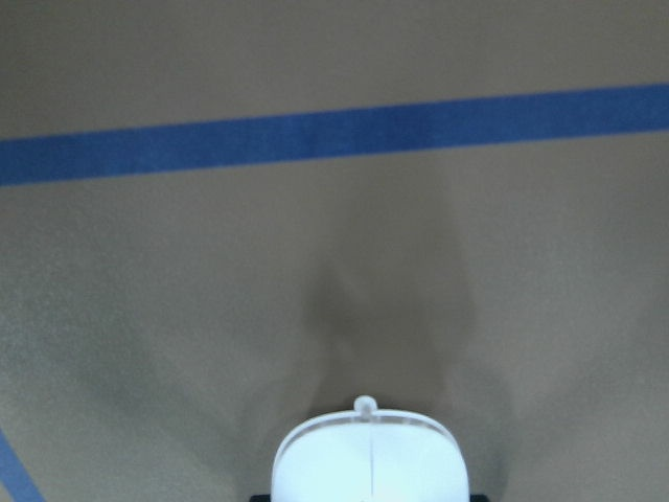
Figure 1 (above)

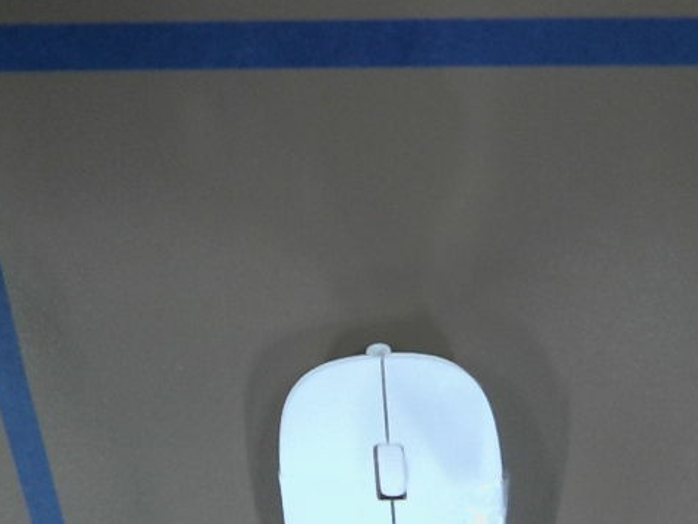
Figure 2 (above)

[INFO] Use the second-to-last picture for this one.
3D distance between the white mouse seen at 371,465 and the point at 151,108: 10 cm
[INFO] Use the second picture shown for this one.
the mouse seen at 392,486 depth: 17 cm
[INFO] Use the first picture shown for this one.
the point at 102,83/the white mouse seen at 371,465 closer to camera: The point at 102,83
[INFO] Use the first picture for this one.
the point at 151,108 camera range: 10 cm
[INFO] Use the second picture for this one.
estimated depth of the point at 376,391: 17 cm
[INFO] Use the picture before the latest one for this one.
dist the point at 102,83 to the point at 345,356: 9 cm
